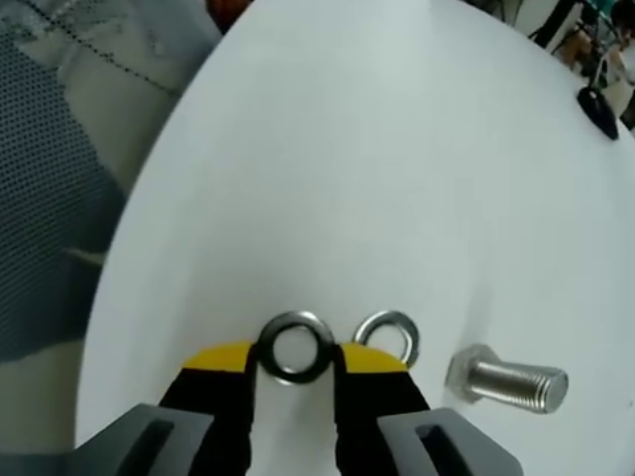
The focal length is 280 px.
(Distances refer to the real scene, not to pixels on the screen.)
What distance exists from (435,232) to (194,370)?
5.21 inches

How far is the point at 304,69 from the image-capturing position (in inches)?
6.60

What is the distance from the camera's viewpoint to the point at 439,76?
180 millimetres

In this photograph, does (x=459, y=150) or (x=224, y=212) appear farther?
(x=459, y=150)

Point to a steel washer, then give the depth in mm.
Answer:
(294, 345), 125 mm

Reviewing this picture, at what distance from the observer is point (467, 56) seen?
19.4 centimetres

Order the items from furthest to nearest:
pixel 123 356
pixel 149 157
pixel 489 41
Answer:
pixel 489 41
pixel 149 157
pixel 123 356

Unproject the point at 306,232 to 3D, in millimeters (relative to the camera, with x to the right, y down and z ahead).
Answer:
(-5, -3, 139)

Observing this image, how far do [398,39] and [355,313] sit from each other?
0.22 m

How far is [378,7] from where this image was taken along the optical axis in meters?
0.20

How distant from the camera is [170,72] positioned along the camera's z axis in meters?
0.17

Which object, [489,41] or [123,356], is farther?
[489,41]

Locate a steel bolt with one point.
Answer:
(507, 381)

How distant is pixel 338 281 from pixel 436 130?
0.385 ft

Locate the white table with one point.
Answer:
(382,138)

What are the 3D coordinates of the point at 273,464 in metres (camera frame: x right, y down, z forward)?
(-0.018, 0.116, 0.107)

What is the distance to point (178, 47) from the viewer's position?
16.0cm

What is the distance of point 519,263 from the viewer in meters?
0.15

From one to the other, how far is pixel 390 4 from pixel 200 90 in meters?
0.21

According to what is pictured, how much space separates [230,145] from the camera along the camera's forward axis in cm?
14.8
